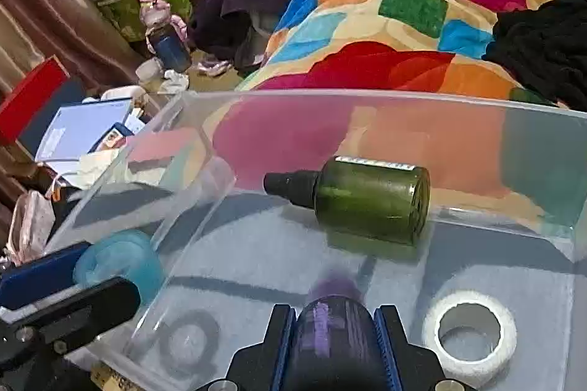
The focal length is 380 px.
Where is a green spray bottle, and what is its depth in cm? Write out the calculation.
Pixel: (375, 198)
Endpoints: (340, 232), (352, 158)
Size in the image = sqrt((352 - 340)^2 + (232 - 158)^2) = 75 px
True size: about 4.0 cm
Distance = focal length * true size / size in the image = 380 * 4.0 / 75 = 20.3 cm
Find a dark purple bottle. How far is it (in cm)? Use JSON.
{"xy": [332, 370], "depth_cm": 8.7}
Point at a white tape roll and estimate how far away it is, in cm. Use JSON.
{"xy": [470, 336], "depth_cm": 14.5}
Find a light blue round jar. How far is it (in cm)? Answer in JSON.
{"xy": [122, 268], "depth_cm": 13.3}
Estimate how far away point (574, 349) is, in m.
0.139
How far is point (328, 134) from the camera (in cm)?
20.6
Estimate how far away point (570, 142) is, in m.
0.148
